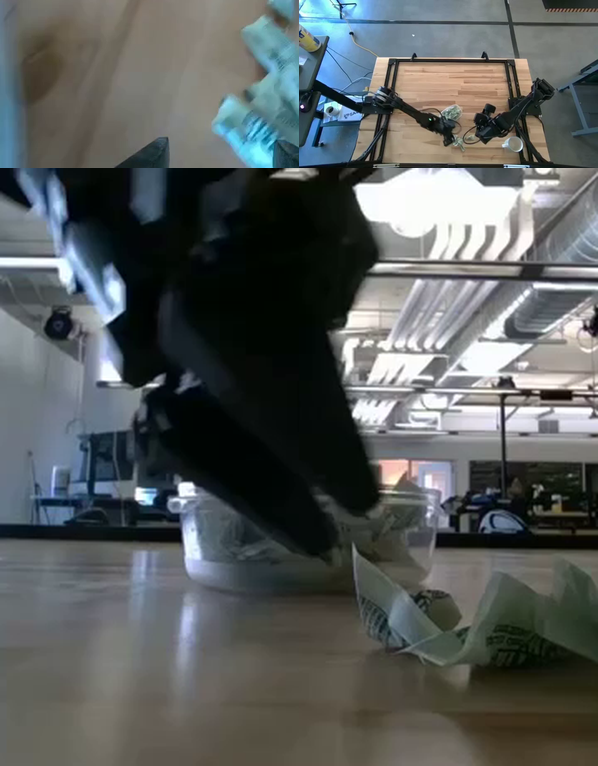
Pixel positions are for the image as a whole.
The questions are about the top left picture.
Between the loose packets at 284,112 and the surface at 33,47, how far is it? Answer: approx. 12.4 centimetres
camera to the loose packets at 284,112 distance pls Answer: approx. 13.6 centimetres
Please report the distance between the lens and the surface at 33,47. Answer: approx. 13.4 centimetres
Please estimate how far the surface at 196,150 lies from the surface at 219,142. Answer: approx. 1.3 centimetres
